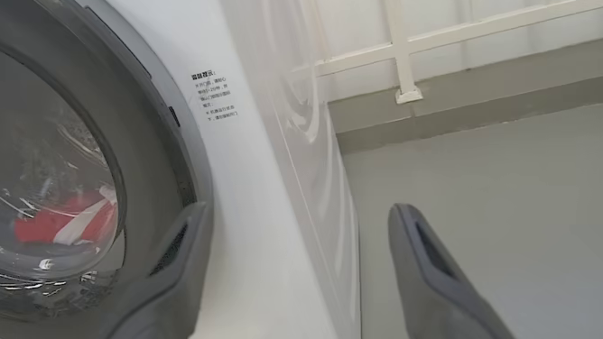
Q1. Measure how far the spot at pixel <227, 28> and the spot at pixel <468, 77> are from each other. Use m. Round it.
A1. about 1.15 metres

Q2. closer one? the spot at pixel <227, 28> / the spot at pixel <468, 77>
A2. the spot at pixel <227, 28>

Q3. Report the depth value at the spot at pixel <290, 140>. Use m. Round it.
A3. about 0.50 metres

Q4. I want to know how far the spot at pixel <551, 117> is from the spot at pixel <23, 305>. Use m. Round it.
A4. about 1.23 metres

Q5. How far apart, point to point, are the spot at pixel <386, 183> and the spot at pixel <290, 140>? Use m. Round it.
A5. about 0.67 metres

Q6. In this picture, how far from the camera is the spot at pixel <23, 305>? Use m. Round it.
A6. about 0.54 metres

